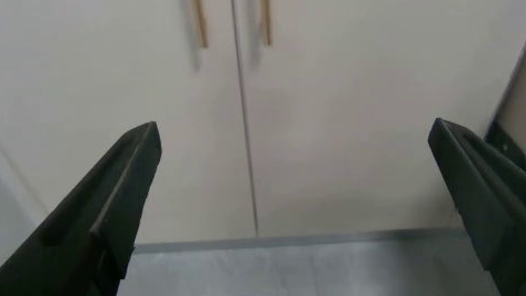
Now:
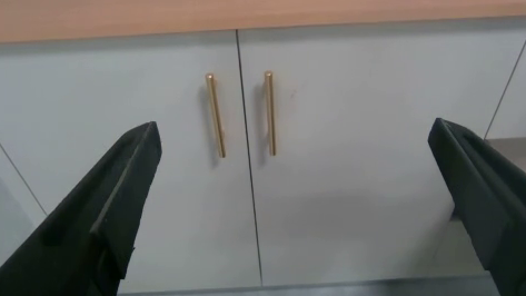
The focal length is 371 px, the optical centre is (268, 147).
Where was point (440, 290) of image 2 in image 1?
[459, 247]
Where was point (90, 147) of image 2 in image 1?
[39, 35]
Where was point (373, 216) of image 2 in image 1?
[387, 142]
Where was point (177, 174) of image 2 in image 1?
[150, 77]
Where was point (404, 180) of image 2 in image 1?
[426, 91]
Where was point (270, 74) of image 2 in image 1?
out of view
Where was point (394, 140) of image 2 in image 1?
[416, 30]
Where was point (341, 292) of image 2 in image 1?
[348, 250]
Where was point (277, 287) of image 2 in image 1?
[275, 246]
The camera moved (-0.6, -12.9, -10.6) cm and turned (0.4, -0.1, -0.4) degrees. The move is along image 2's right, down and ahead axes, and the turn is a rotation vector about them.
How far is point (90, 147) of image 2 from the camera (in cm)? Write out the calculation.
Same point in image 1: (39, 35)
Lens distortion: small
Corrected for the turn = (39, 35) rotated by (-0.4, 0.1, 0.4) degrees = (41, 36)
Disparity in y = 36 - 147 = -111 px
Pixels from centre = 36 - 147 = -111 px
Depth = (focal length * move down - pixels from centre * move ahead) / disparity = (371 * (-12.9) - (-111) * (-10.6)) / (-111) = (-4785.9 - 1176.6) / (-111) = -5962.5 / (-111) = 53.7 cm
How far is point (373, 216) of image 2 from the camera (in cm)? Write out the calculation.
Same point in image 1: (387, 142)
Lens distortion: small
Corrected for the turn = (387, 142) rotated by (-0.4, 0.1, 0.4) degrees = (388, 145)
Disparity in y = 145 - 216 = -71 px
Pixels from centre = 145 - 147 = -2 px
Depth = (focal length * move down - pixels from centre * move ahead) / disparity = (371 * (-12.9) - (-2) * (-10.6)) / (-71) = (-4785.9 - 21.2) / (-71) = -4807.1 / (-71) = 67.7 cm
